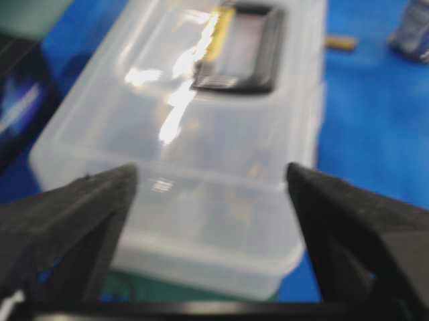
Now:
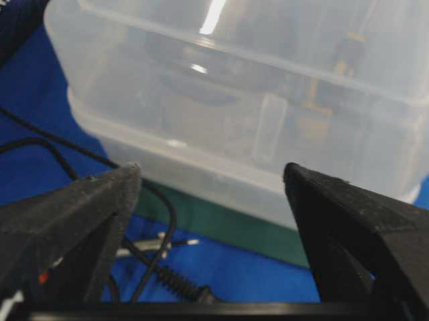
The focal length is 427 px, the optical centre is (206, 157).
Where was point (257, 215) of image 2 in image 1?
[203, 287]
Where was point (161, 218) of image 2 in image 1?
[126, 298]
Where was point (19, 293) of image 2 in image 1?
on the gripper
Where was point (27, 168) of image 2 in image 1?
hidden
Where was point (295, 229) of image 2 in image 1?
[234, 296]
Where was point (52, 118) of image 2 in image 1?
hidden
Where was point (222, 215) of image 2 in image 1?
[176, 291]
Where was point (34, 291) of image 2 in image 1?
on the gripper
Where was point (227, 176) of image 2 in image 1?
[172, 254]
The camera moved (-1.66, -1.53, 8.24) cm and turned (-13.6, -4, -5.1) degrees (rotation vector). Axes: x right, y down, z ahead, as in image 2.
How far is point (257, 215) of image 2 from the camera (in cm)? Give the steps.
Same point in image 1: (203, 287)
Lens distortion: small
Corrected for the turn = (203, 287) rotated by (13.6, 4, 5.1) degrees = (226, 183)
Disparity in y = 183 - 215 = -32 px
Pixels from centre = 183 - 157 = 26 px
Depth = (focal length * move down - pixels from centre * move ahead) / disparity = (427 * (-1.53) - 26 * 8.24) / (-32) = (-653.31 - 214.24) / (-32) = -867.55 / (-32) = 27.1 cm
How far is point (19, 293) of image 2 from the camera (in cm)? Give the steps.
Same point in image 1: it moves with the camera, so can't triangulate
Estimated depth ~ 8.7 cm
